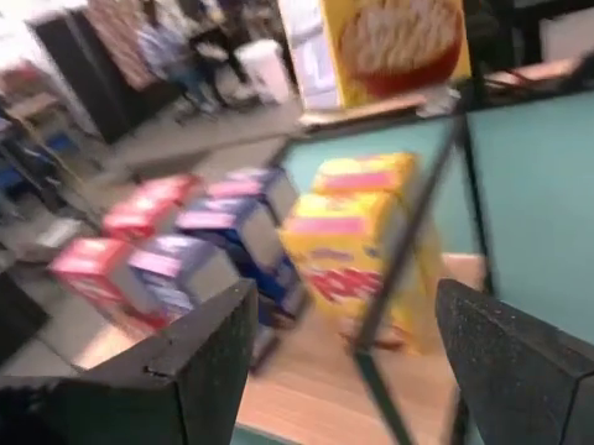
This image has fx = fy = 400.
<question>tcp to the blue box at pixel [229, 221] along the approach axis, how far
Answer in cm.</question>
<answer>19.6 centimeters</answer>
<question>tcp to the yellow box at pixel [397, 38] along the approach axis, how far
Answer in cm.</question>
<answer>8.6 centimeters</answer>
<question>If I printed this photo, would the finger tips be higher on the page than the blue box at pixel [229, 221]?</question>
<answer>No</answer>
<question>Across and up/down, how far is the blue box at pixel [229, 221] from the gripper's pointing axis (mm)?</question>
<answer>75 millimeters left, 47 millimeters down</answer>
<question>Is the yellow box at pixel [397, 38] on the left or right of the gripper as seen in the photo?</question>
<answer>Right</answer>
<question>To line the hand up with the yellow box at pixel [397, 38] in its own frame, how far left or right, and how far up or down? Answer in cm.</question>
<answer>2.5 centimeters right, 7.2 centimeters up</answer>
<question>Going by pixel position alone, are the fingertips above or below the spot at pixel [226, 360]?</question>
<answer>Above</answer>
